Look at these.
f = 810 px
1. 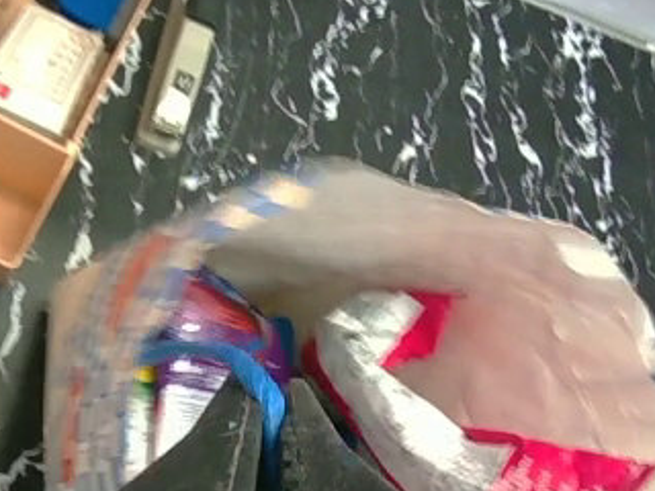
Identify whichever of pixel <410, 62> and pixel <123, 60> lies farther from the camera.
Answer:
pixel <410, 62>
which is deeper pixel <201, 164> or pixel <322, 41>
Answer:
pixel <322, 41>
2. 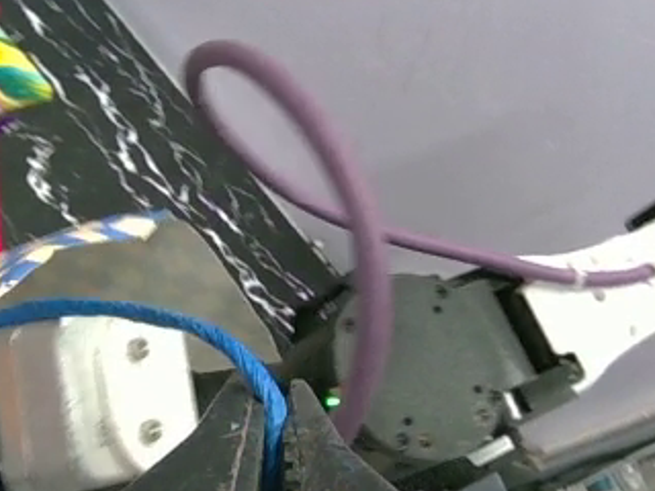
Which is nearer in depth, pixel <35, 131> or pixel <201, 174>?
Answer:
pixel <35, 131>
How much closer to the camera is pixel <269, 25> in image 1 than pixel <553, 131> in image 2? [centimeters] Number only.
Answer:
11.1
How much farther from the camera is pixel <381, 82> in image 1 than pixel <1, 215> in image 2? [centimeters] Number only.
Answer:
9.8
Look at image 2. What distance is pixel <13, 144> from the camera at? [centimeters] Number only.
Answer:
65.4
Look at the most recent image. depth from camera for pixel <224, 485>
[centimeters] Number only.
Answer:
9.1
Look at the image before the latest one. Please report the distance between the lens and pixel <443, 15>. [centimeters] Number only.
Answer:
76.9
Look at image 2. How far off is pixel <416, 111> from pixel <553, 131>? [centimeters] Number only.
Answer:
13.4
